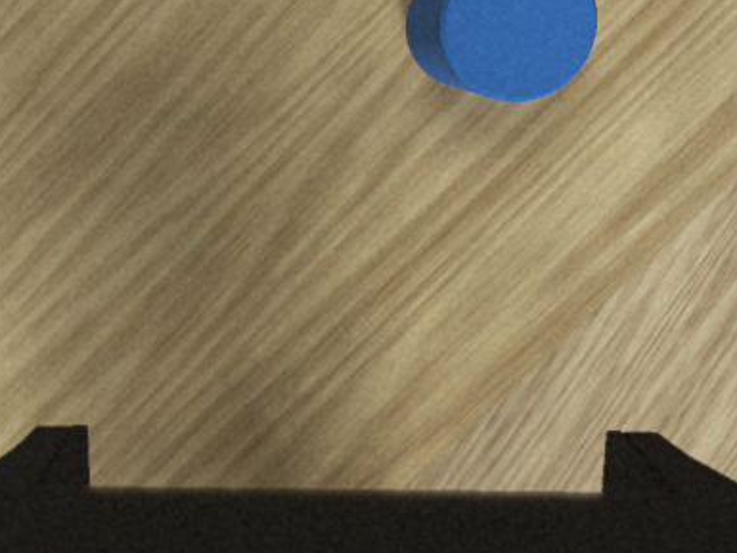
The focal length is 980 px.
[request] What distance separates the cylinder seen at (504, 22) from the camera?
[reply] ~19.6 cm.
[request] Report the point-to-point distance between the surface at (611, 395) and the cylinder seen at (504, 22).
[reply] ~12.5 cm.
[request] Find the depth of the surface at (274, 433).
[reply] ~27.5 cm.
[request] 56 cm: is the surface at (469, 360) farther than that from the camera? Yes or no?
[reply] No.
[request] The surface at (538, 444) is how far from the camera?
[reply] ~28.3 cm.
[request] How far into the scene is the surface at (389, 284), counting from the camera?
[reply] ~26.8 cm.
